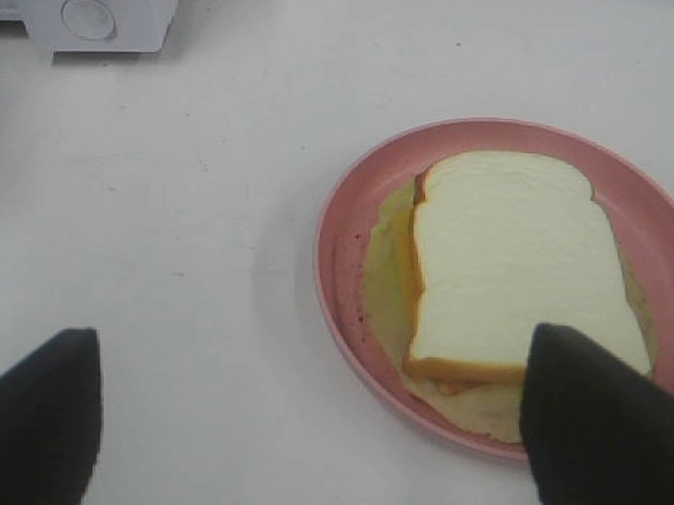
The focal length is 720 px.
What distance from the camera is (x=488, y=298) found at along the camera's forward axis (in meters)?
0.351

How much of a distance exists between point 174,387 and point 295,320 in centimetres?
7.3

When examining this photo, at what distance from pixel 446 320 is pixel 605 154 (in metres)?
0.174

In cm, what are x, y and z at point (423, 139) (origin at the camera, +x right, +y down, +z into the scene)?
(5.3, -7.0, 44.6)

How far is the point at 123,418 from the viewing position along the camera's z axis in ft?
1.202

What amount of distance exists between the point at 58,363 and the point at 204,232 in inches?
13.26

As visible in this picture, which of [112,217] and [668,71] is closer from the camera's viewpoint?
[112,217]

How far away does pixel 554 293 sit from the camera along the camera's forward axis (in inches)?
13.91

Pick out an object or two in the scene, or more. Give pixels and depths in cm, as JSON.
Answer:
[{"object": "desk", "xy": [213, 161], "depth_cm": 46.8}]

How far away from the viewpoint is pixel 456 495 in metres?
0.347

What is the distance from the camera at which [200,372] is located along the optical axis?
38.1 centimetres

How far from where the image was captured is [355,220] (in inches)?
16.81

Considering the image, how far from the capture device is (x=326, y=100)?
50.4 centimetres

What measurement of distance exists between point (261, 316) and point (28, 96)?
253 mm

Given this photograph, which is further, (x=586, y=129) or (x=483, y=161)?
(x=586, y=129)

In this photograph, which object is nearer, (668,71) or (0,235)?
(0,235)

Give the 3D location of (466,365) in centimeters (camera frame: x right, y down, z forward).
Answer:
(5.8, 5.0, 33.3)

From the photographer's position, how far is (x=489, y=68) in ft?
1.724
